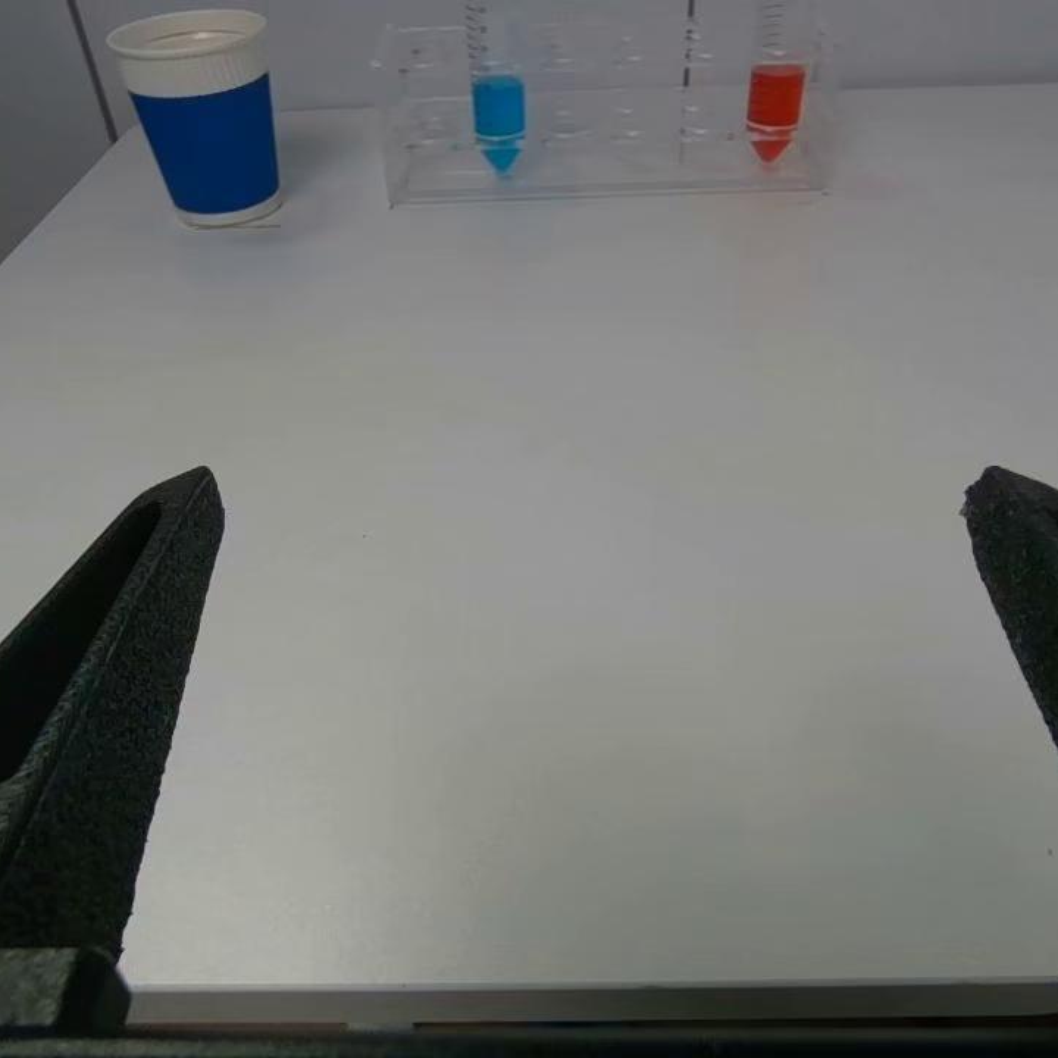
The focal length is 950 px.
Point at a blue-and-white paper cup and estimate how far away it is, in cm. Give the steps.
Pixel: (191, 53)
Opposite edges: (143, 124), (270, 112)
Apparent size = √((270 − 143)² + (124 − 112)²) = 128 px
True size ≈ 6.5 cm
Distance = focal length × true size ÷ apparent size = 950 × 6.5 ÷ 128 = 48.2 cm
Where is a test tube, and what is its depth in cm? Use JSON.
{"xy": [498, 93], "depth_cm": 50.4}
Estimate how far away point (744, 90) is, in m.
0.549
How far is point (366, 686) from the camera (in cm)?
27.3
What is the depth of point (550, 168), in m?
0.533
